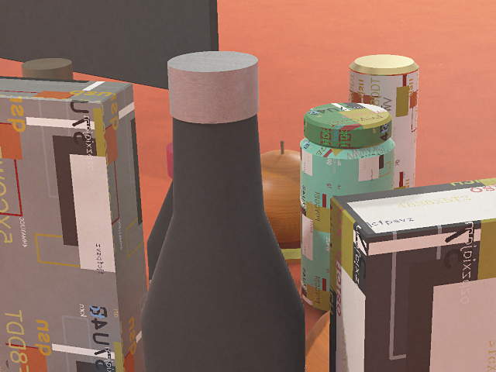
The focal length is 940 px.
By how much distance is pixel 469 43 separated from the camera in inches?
54.73

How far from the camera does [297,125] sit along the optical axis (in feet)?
3.370

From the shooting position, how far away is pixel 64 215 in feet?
1.675

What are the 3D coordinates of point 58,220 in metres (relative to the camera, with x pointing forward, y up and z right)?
(0.513, -0.019, -0.103)

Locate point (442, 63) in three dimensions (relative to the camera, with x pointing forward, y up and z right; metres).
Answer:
(1.277, 0.167, 0.263)

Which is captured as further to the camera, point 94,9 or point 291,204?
point 291,204

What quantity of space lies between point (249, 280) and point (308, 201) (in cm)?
28.7

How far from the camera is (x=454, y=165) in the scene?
89.2 cm

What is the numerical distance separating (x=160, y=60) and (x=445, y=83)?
24.99 inches

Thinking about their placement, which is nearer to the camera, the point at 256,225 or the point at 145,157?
the point at 256,225

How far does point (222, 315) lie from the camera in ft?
1.036

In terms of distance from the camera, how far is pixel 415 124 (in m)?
0.725

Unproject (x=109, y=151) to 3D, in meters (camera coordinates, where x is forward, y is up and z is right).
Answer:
(0.494, 0.018, -0.073)

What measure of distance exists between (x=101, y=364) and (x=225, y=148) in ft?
0.884

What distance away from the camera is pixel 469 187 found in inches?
13.28

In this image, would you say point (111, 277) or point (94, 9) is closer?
point (111, 277)

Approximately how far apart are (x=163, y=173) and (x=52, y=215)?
14.99 inches

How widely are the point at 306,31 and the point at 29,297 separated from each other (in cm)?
103.6

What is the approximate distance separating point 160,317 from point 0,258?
0.236m

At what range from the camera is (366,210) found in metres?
0.319

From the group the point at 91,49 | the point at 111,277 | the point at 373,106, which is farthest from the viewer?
the point at 91,49

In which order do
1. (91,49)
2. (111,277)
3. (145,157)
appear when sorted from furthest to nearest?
(145,157), (91,49), (111,277)

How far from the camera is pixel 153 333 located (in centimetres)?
32.7
